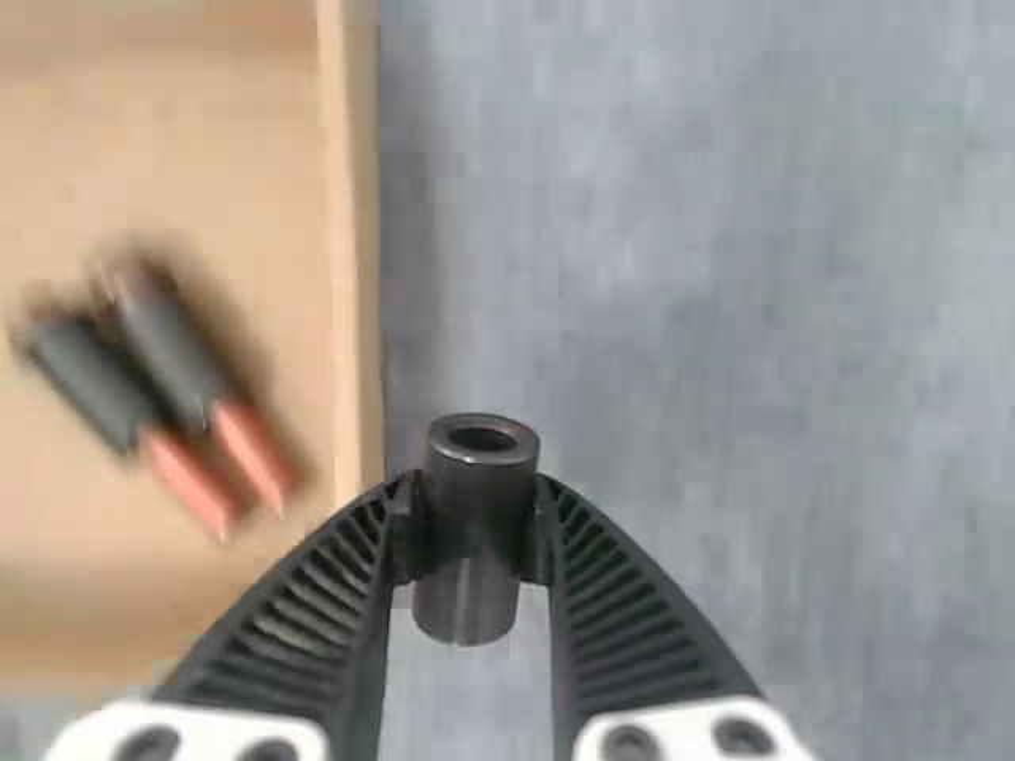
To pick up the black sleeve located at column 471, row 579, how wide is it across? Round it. 2 cm.
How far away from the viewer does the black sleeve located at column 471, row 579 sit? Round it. 12 cm.
